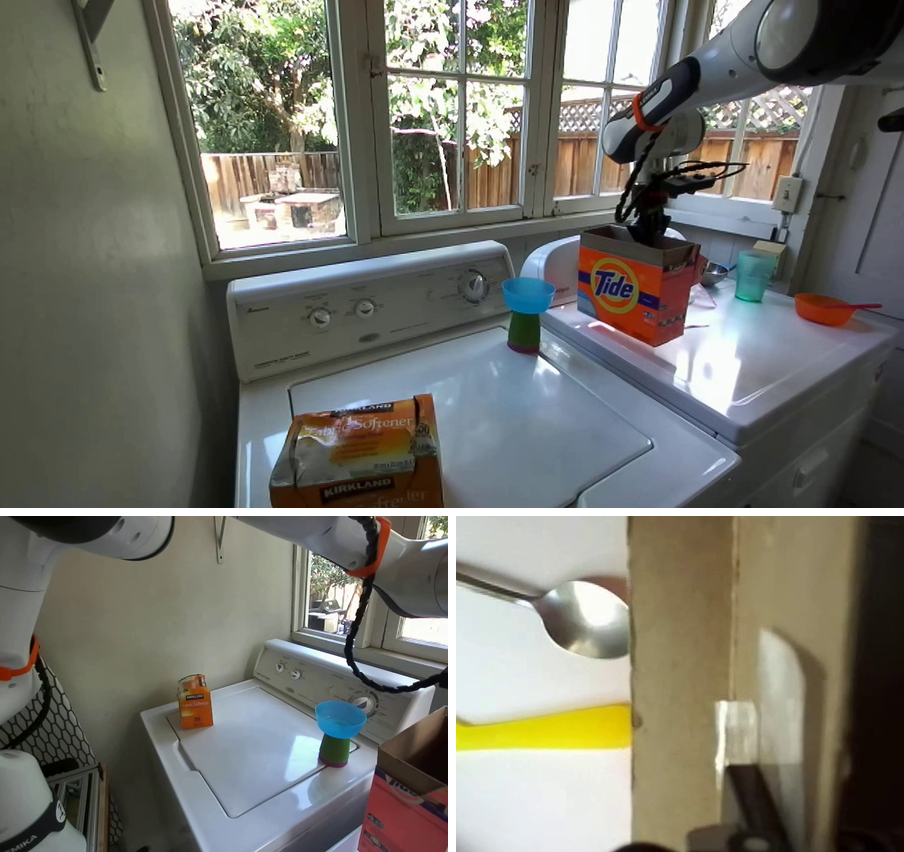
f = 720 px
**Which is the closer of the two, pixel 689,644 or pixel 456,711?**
pixel 689,644

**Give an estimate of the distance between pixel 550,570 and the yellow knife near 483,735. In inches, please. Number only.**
3.7

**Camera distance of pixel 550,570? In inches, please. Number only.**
14.1

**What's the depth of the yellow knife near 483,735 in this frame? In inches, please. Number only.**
14.6

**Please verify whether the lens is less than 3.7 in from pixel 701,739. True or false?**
False.

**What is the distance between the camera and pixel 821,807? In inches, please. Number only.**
4.6

